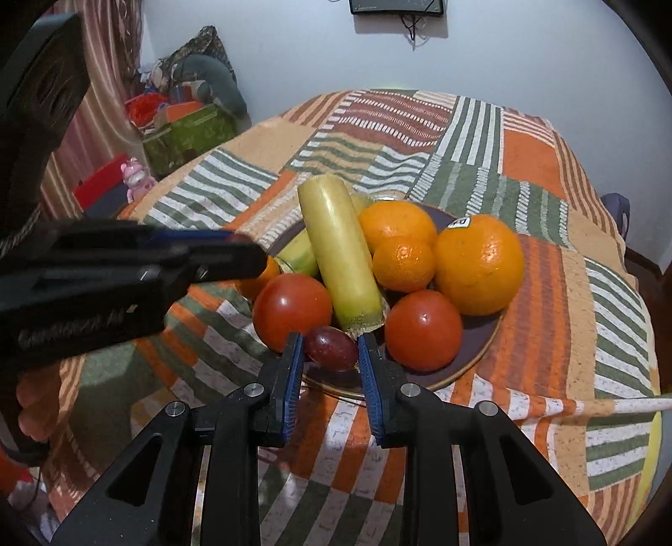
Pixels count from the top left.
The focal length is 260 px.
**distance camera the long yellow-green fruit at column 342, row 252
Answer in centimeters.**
16.0 centimeters.

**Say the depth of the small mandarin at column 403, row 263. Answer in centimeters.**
14.1 centimeters.

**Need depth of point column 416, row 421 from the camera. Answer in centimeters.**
6.4 centimeters.

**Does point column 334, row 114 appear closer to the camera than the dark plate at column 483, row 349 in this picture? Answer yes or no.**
No.

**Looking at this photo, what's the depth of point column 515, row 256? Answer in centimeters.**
12.7 centimeters.

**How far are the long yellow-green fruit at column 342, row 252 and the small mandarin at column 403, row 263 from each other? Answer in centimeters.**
3.9 centimeters.

